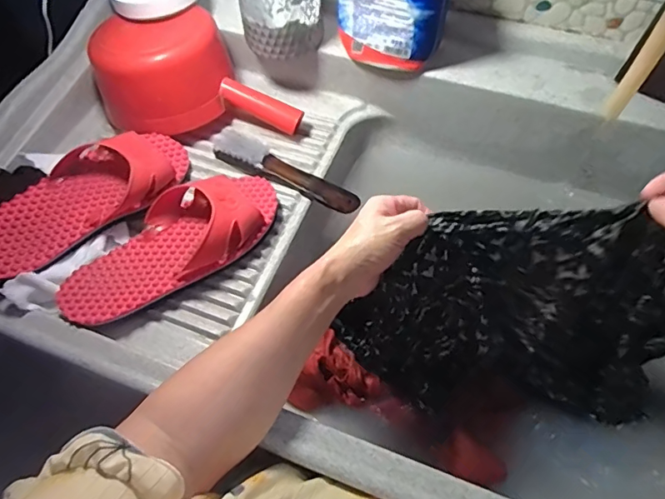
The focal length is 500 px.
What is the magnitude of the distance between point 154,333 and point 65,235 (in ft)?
0.493

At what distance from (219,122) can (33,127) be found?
0.762 feet

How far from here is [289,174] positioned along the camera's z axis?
2.066ft

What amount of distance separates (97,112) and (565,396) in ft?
2.332

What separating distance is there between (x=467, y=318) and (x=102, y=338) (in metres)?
0.381

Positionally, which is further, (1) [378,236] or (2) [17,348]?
(2) [17,348]

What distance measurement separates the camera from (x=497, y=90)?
0.626 m

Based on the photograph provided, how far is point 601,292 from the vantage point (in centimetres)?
50.2

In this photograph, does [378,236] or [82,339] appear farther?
[82,339]

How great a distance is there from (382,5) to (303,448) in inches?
19.01

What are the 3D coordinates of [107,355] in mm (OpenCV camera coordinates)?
(-222, 105, 486)

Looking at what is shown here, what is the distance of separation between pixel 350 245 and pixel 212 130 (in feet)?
1.044

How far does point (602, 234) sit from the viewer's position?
0.455m

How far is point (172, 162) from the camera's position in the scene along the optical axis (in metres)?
0.608

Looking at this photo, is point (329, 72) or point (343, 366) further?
point (329, 72)

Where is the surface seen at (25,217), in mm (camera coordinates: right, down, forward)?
(-333, -35, 532)

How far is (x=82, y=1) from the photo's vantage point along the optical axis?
0.669 metres

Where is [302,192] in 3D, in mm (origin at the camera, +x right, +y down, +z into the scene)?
(-38, -72, 631)

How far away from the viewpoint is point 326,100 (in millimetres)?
713

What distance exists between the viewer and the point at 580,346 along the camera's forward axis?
21.44 inches

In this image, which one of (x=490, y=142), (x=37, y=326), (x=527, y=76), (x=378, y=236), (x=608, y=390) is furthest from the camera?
(x=490, y=142)

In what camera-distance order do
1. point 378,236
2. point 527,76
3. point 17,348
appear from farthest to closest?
point 17,348 > point 527,76 > point 378,236

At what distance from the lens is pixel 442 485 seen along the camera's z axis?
0.419 metres
